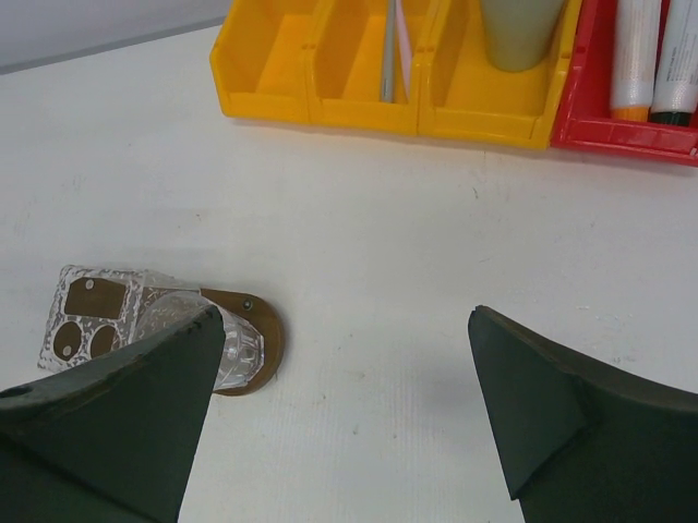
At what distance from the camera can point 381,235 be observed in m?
0.43

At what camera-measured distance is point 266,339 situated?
1.335 feet

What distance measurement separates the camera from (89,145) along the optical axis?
605mm

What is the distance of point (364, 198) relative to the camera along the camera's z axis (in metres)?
0.45

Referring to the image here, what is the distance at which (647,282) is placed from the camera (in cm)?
34.7

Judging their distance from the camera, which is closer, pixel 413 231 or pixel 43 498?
pixel 43 498

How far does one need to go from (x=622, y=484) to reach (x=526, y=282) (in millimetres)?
328

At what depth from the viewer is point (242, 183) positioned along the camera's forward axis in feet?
1.65

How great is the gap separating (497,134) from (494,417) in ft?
1.06

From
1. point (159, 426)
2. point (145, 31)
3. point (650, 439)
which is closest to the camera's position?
point (650, 439)

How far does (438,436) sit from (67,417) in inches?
13.45

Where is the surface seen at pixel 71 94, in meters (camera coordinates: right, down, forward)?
(-0.434, -0.265, 0.652)

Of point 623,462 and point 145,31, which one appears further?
point 145,31

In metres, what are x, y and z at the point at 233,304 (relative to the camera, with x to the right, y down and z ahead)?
(-0.118, 0.041, 0.429)

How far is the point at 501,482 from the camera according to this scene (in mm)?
339

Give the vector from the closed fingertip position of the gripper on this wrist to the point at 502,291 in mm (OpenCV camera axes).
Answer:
(137, 7, 230)

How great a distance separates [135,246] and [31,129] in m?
0.33

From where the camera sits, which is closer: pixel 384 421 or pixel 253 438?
pixel 384 421

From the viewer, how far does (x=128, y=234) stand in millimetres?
534

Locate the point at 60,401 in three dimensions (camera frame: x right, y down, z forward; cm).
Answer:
(-4.6, 2.2, 6.6)

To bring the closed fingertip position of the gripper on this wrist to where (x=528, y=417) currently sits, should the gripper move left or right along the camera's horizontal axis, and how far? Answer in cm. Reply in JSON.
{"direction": "right", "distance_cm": 4.4}

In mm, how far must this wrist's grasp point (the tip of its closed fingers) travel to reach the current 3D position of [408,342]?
255

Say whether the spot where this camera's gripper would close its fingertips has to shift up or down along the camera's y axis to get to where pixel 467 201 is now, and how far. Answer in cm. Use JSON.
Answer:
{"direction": "up", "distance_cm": 7.9}

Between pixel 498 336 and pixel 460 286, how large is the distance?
10.88 inches

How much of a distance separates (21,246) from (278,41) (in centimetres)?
45.5

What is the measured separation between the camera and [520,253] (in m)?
0.38

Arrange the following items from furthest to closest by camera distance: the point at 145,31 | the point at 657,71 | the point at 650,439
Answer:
1. the point at 145,31
2. the point at 657,71
3. the point at 650,439
